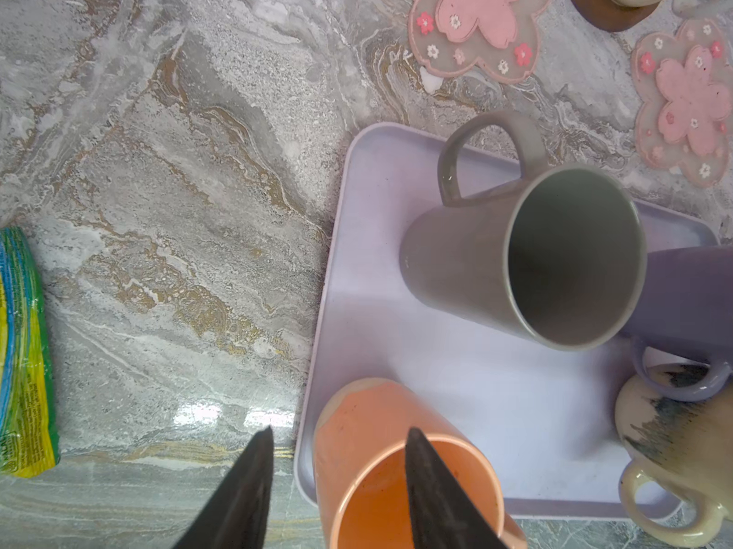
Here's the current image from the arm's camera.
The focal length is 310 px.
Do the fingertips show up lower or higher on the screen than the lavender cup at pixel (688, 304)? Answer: lower
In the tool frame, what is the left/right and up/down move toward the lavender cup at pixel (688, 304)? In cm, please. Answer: 26.0 cm to the right, 3.6 cm down
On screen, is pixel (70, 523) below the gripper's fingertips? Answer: yes
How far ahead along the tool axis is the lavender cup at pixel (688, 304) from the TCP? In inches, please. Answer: roughly 5.0 in
